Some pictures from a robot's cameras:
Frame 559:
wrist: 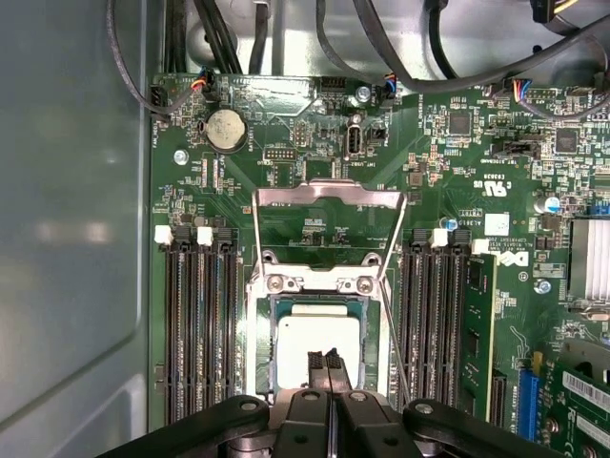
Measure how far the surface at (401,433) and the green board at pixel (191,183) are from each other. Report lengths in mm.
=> 156 mm
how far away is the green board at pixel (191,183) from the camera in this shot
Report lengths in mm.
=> 199 mm
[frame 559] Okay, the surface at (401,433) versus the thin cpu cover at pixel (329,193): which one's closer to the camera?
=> The surface at (401,433)
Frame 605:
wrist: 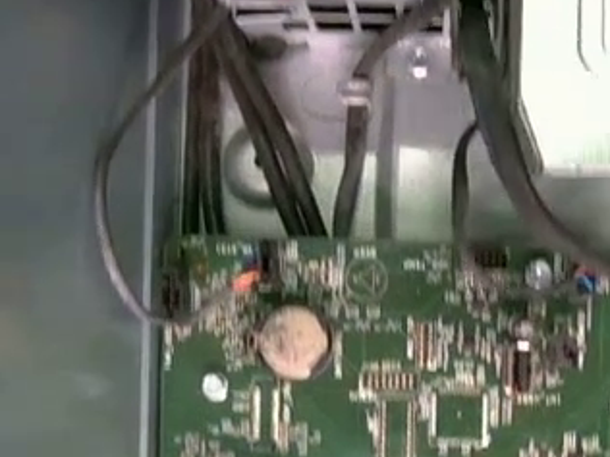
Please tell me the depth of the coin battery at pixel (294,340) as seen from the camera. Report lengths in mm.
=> 221 mm
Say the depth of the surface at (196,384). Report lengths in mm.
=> 231 mm
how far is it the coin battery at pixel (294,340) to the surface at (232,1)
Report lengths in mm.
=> 94 mm
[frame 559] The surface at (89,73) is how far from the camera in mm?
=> 141 mm
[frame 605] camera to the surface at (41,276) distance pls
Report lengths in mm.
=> 172 mm
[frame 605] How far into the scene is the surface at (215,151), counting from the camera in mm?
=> 250 mm
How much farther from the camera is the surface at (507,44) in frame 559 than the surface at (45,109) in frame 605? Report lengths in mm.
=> 37 mm
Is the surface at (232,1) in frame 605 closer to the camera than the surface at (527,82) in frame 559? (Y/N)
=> N
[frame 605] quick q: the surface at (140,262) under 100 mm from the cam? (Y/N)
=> N
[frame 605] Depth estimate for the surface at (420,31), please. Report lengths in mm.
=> 234 mm
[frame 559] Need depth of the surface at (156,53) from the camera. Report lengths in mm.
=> 198 mm
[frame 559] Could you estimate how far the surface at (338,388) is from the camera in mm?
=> 124 mm
